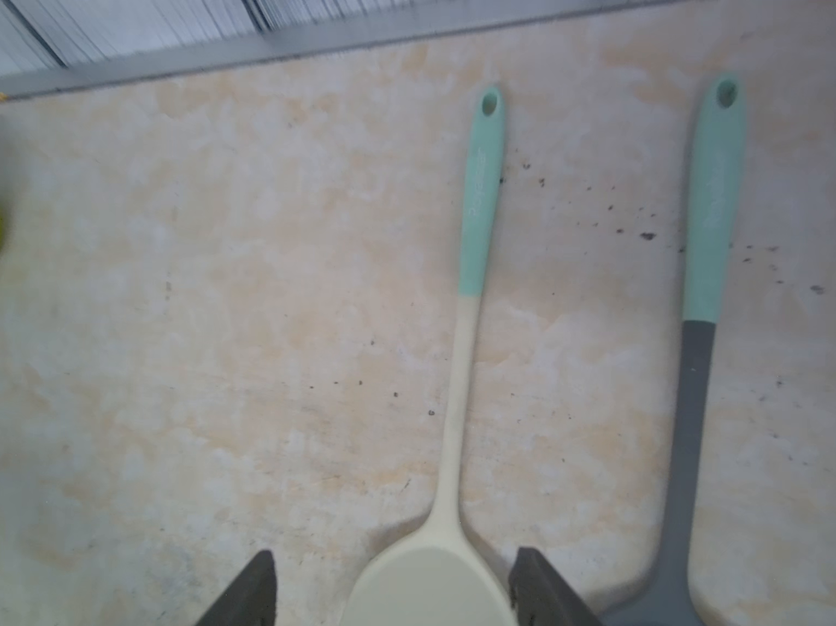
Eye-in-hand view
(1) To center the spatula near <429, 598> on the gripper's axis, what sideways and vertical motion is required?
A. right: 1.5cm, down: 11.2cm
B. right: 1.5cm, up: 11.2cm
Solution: A.
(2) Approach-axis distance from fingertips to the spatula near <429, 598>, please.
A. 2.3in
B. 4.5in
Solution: A.
